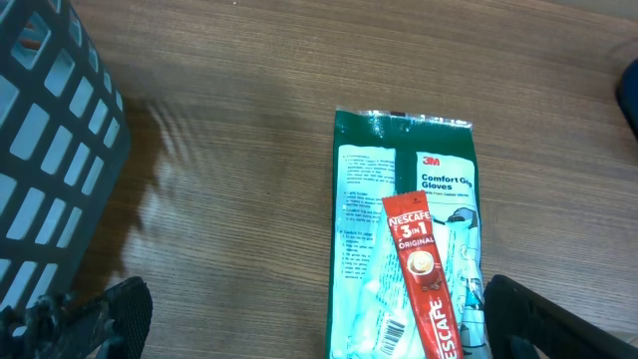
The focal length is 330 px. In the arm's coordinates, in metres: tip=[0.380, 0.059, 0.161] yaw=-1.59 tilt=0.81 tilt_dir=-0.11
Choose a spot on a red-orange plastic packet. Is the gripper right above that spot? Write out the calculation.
Red-orange plastic packet: at (406, 205)
Spot straight below the gripper: (296, 297)
Error right in the image ≈ 0.077 m
Error up in the image ≈ 0.064 m
Image right, in the arm's axes = (cos(yaw), sin(yaw)) = (cos(-1.59), sin(-1.59)) = (-0.019, -1.000)
Image up, in the arm's axes = (-sin(yaw), cos(yaw)) = (1.000, -0.019)
Move = error right × image right + error up × image up = 0.077 × (-0.019, -1.000) + 0.064 × (1.000, -0.019) = (0.063, -0.078) m
New position = tip + move = (0.380, 0.059) + (0.063, -0.078) = (0.443, -0.019) m
Distance to move = √(0.063² + (-0.078)²) = 0.100 m
Lined up (within 0.02 m)? 0.100 ≥ 0.02, so no
